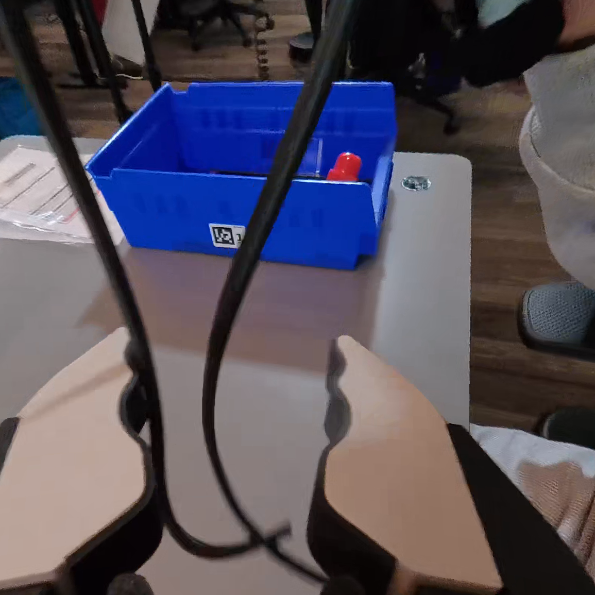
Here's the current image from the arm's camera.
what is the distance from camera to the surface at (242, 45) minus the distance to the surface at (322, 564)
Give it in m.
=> 3.336 m
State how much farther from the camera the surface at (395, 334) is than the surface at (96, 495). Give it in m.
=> 0.324 m
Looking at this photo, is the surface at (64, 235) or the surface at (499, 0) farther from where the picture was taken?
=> the surface at (64, 235)
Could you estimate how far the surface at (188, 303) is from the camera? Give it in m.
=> 0.420 m
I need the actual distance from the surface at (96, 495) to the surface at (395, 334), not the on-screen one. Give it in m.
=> 0.346 m
